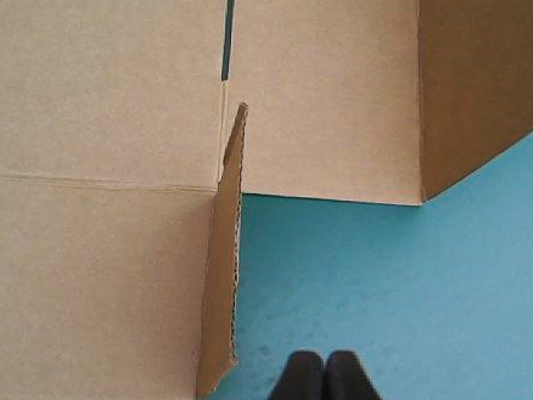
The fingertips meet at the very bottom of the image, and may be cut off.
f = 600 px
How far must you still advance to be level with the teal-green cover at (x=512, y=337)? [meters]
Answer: 0.149 meters
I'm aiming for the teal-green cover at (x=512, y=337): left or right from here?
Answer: Right
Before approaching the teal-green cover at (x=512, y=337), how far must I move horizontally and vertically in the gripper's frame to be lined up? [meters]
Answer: Right by 0.092 meters, down by 0.073 meters
